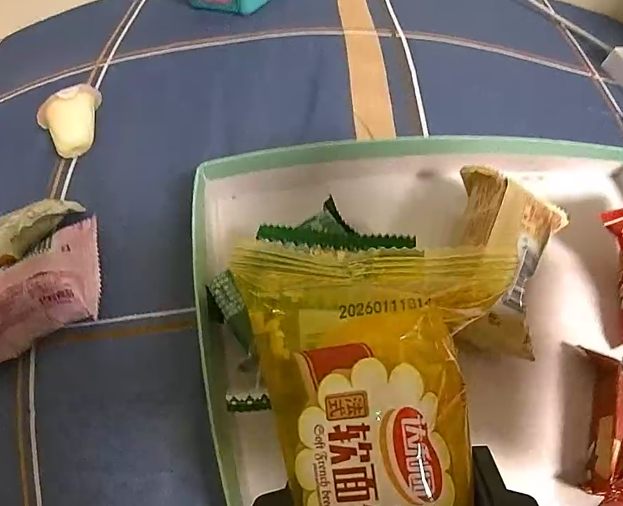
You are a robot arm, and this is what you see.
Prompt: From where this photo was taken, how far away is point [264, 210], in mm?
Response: 232

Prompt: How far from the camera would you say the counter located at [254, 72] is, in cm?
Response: 29.2

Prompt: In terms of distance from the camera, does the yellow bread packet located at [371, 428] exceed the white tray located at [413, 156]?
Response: No.

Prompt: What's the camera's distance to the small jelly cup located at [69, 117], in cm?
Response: 24.3

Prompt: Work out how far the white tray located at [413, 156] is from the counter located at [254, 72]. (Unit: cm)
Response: 13.9

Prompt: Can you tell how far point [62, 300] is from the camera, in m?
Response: 0.184

